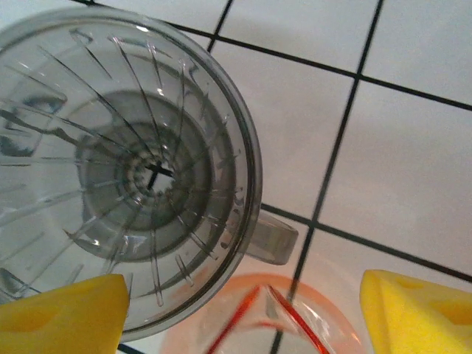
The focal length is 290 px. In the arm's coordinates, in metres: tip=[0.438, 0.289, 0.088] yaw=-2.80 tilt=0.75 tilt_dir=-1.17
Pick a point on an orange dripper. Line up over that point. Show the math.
Orange dripper: pixel (258, 321)
Spot straight below the gripper: (248, 277)
Gap right in the image ≈ 0.005 m
Gap up in the image ≈ -0.023 m
Image right, in the arm's axes = (cos(yaw), sin(yaw)) = (cos(-2.80), sin(-2.80)) = (-0.942, -0.335)
Image up, in the arm's axes = (-sin(yaw), cos(yaw)) = (0.335, -0.942)
Move = gap right * image right + gap up * image up = 0.005 * (-0.942, -0.335) + (-0.023) * (0.335, -0.942) = (-0.012, 0.020) m
Target = tip + move = (0.438, 0.289) + (-0.012, 0.020) = (0.426, 0.309) m
Length of the move = sqrt((-0.012)^2 + 0.020^2) = 0.023 m
Lined up already (within 0.02 m)? 0.023 >= 0.02, so no
